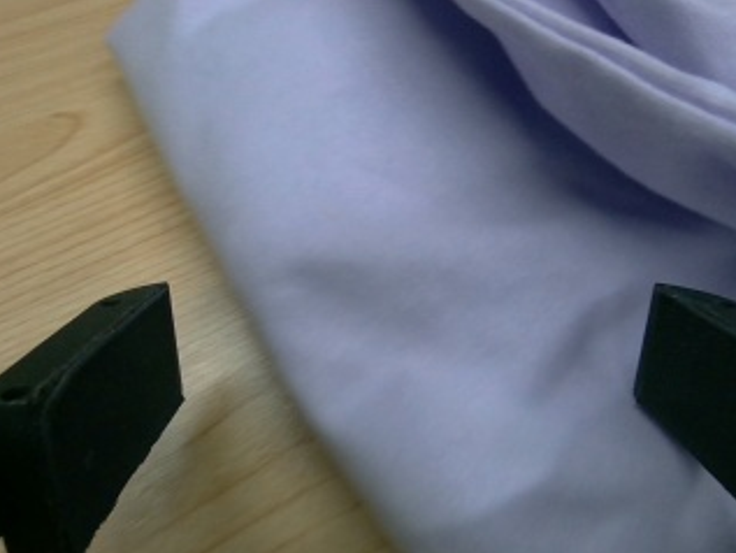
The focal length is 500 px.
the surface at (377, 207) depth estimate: 0.101 m.
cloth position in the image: (421, 286)
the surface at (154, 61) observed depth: 0.117 m.
